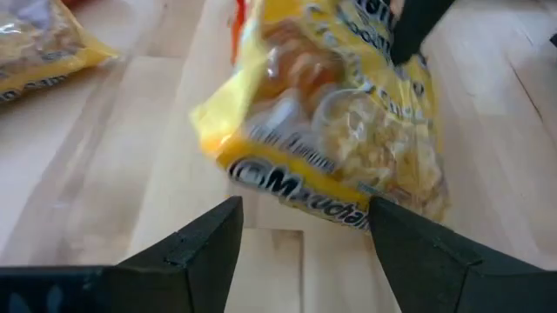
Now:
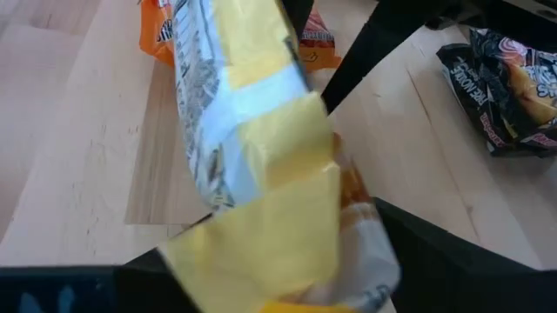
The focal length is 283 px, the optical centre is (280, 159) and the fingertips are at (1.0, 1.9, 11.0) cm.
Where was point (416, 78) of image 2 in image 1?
[520, 68]
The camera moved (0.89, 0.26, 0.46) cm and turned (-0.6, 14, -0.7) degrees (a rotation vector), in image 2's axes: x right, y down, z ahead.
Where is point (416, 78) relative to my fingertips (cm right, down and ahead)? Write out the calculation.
In image 1: (520, 68)
Lens distortion: small
Corrected for the turn = (520, 68) rotated by (0.6, -14, 0.7) degrees = (421, 81)
Shift in x = 421 − 416 = 5 px, too small to triangulate
Estimated depth ≈ 27.2 cm
Right of the camera = (x − centre x) × depth ÷ focal length = (416 − 280) × 27.2 ÷ 283 = 13.1 cm
Down from the camera = (y − centre y) × depth ÷ focal length = (78 − 159) × 27.2 ÷ 283 = -7.8 cm
Offset = (right, down, depth) − fingertips = (13.1, -7.8, 27.2) − (1.0, 1.9, 11.0) = (12.1, -9.7, 16.2) cm
Between the fingers? no
